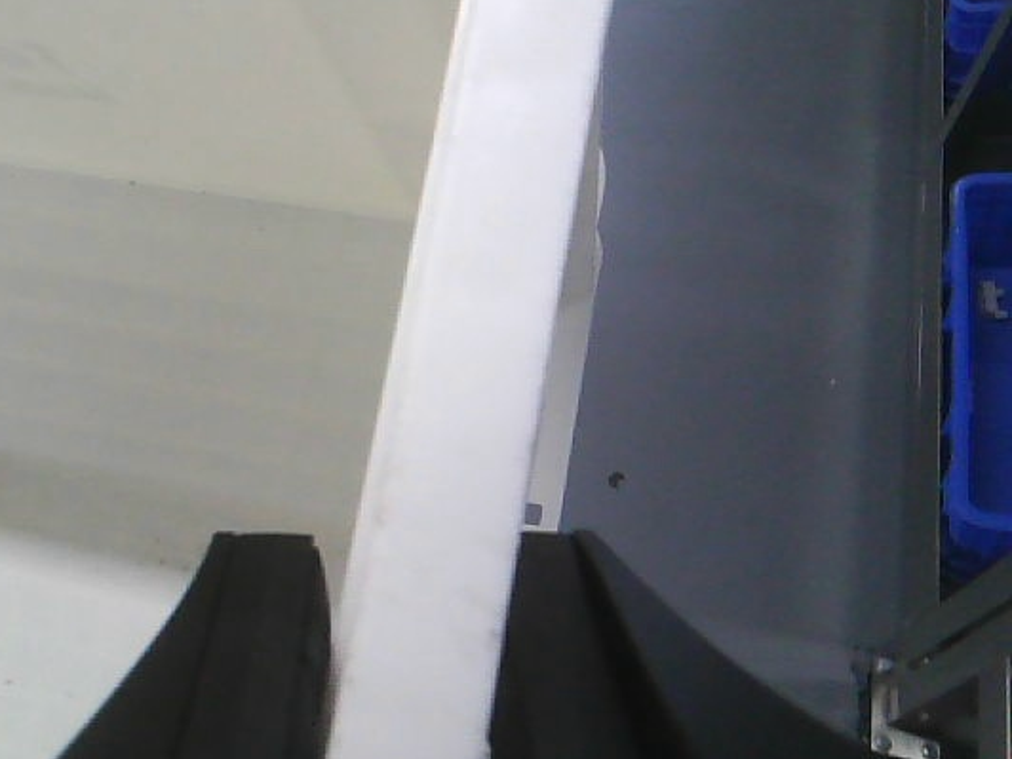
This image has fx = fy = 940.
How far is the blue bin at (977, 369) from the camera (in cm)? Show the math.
True size ≈ 42.1 cm
Edge pixels: (977, 175), (977, 558)
Size in the image = 558 − 175 = 383 px
Distance = focal length × true size / size in the image = 940 × 42.1 / 383 = 103.3 cm
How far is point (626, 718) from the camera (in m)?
0.081
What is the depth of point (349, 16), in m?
0.276
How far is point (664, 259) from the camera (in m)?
1.361
